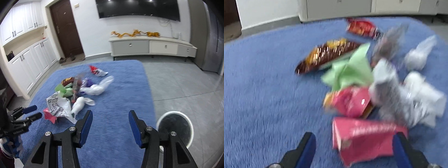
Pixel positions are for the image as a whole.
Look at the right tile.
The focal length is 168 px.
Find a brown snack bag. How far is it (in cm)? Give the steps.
Position in the image: (327, 55)
Edges: (295, 72), (349, 40)
Size in the image = √((349 - 295)² + (72 - 40)²) = 63 px
Actual size ≈ 9.6 cm
Depth = focal length · actual size / size in the image = 168 · 9.6 / 63 = 25.6 cm
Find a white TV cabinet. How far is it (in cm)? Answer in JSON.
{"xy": [372, 0], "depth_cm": 134.8}
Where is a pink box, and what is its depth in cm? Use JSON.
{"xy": [364, 140], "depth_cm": 14.7}
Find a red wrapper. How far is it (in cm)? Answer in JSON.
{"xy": [362, 27], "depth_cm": 33.4}
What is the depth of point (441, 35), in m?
1.56
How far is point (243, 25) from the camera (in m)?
1.26
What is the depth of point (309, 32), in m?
0.35
